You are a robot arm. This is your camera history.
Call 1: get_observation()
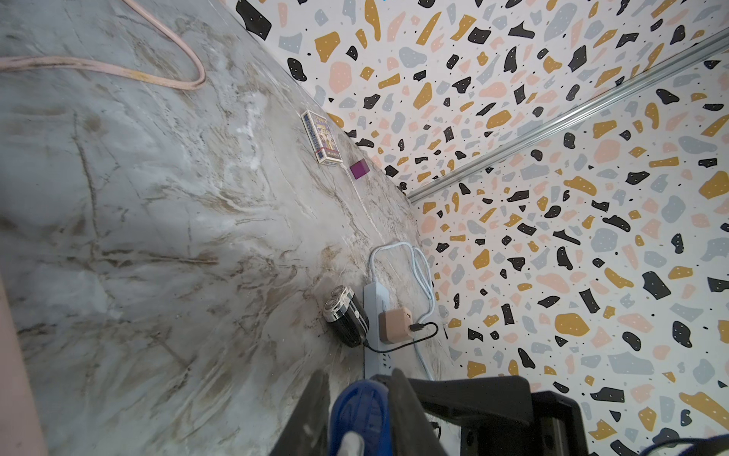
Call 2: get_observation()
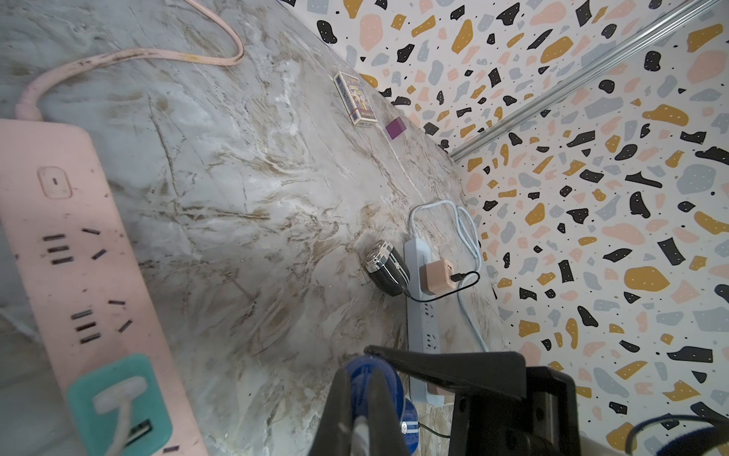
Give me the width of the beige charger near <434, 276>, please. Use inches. 1.7
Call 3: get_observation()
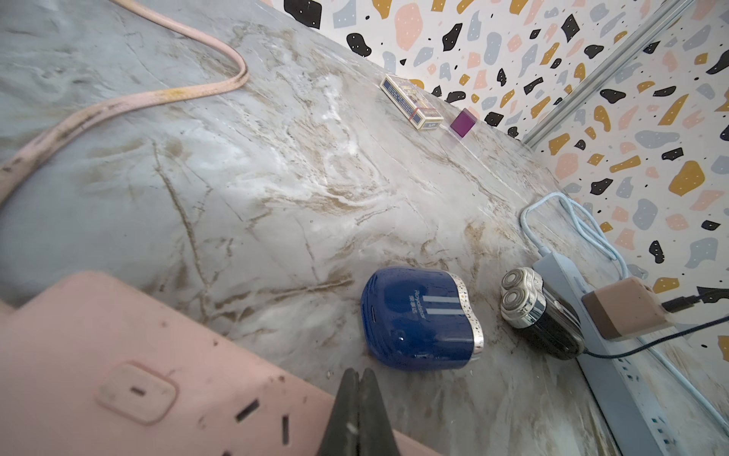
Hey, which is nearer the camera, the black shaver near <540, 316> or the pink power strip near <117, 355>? pink power strip
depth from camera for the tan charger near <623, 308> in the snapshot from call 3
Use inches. 8.8
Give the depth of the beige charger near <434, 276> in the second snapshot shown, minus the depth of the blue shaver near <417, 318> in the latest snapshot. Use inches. 9.7
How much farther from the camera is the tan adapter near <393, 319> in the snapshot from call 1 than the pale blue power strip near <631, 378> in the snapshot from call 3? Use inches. 6.0
